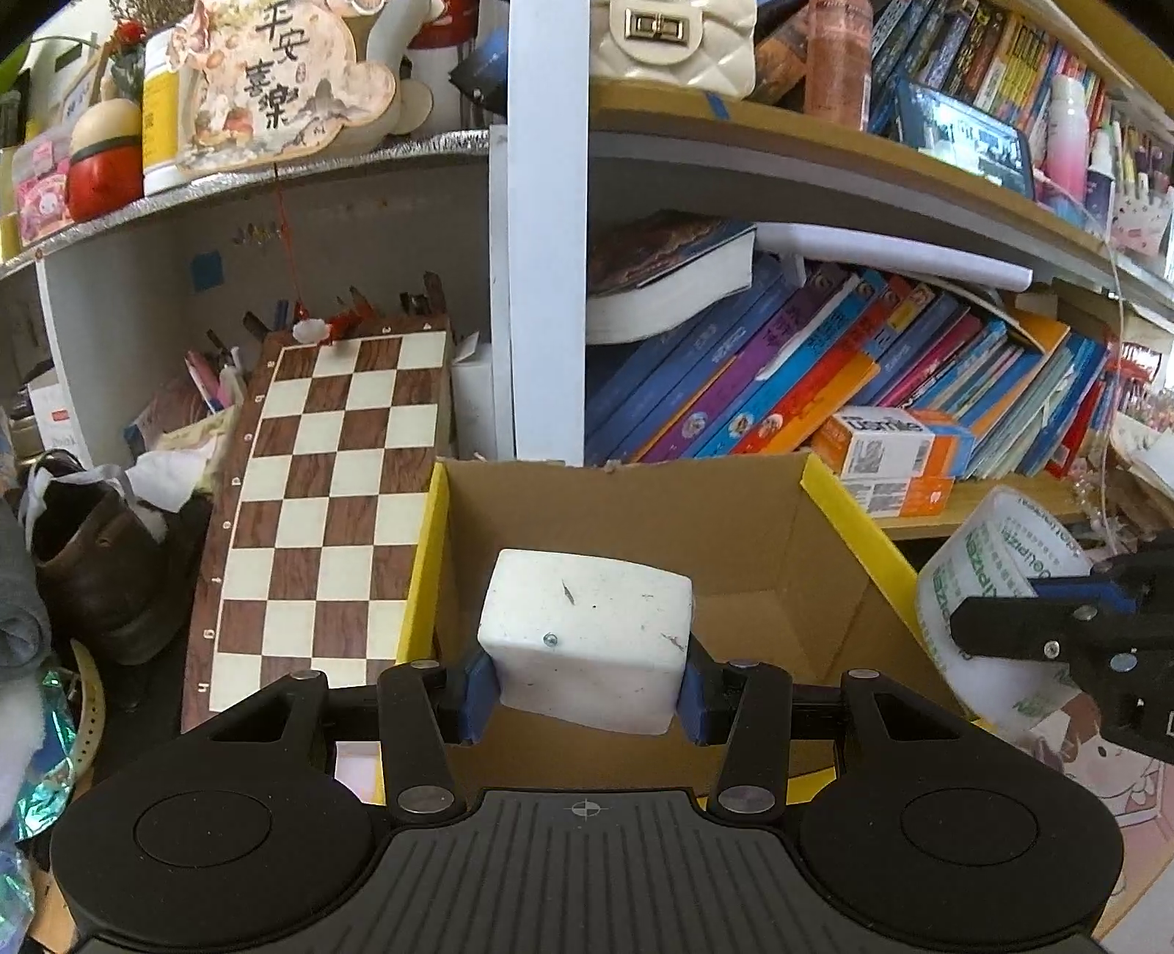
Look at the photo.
### Which way should the cardboard box seen at (800,584) slide to get closer to the centre of the photo, right or left?
Left.

### If someone looks at a mirrored copy of this photo, which side, left or right, should they search for the cardboard box seen at (800,584)?
Left.

### Would the chessboard seen at (340,432) appear on the right or left if this photo were shown unmirrored?
Left.

